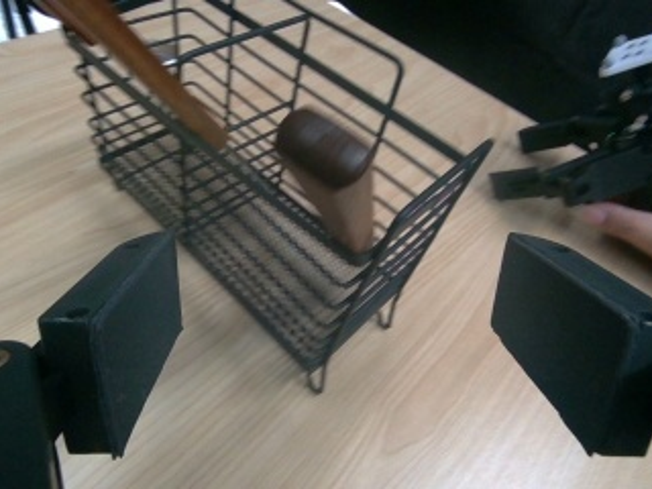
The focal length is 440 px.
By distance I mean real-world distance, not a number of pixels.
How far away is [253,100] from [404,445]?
0.309 metres

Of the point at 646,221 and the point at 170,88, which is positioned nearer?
the point at 170,88

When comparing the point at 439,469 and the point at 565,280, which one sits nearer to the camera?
the point at 565,280

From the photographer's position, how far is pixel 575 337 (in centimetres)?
8.0

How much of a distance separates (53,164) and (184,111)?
214mm

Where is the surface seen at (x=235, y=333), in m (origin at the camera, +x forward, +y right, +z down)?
(0.260, -0.054, 0.053)

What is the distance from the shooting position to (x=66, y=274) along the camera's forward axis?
261 mm

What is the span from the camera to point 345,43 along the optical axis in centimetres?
50.2

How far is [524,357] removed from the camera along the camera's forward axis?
9.4cm

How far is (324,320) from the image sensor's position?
0.278 meters

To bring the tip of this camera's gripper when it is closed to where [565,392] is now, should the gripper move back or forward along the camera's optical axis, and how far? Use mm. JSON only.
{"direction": "back", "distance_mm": 31}

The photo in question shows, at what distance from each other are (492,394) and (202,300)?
0.183 m

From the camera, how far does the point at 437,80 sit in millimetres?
505

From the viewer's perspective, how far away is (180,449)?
21.7 cm

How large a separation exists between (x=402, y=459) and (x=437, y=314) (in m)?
0.096

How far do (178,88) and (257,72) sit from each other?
0.306m

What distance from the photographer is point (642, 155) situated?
1.020ft

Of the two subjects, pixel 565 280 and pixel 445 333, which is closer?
pixel 565 280

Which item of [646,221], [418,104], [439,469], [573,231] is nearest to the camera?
[439,469]

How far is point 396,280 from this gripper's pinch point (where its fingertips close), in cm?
12.9

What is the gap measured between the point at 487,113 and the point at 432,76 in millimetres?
77

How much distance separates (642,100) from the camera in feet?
1.000

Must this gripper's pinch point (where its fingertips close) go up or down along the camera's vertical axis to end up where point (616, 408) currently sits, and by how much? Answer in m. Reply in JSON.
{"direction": "down", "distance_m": 0.018}

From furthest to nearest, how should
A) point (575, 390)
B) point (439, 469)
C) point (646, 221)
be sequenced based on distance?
1. point (646, 221)
2. point (439, 469)
3. point (575, 390)

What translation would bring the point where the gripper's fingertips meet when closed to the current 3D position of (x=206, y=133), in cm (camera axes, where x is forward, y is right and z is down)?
(6.1, -5.0, -5.2)

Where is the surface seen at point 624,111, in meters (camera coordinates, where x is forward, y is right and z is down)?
(0.315, 0.204, -0.092)

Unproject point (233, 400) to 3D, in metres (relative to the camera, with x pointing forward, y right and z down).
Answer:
(0.237, -0.051, 0.084)
